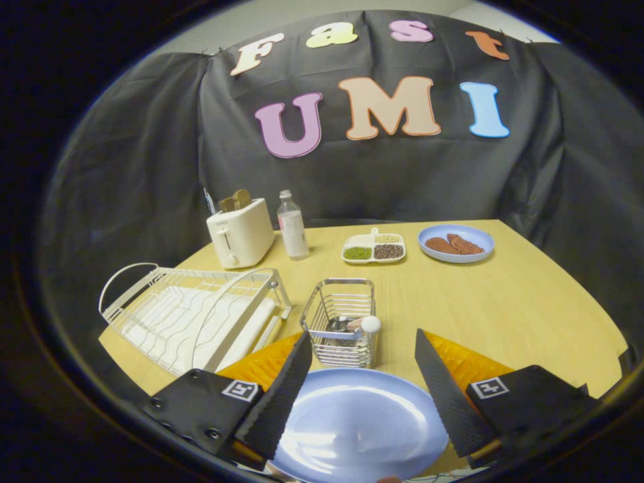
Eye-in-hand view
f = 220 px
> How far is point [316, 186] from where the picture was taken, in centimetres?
Estimated at 84.5cm.
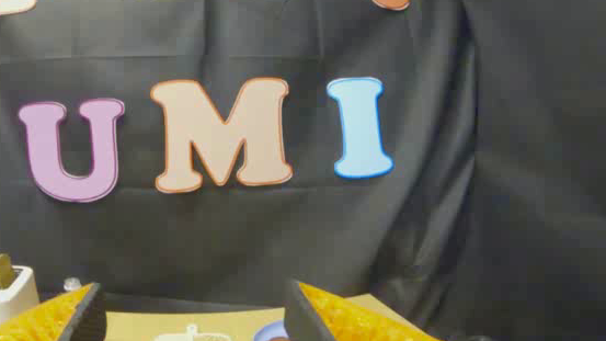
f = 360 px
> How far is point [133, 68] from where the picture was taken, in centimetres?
Estimated at 82.0cm.
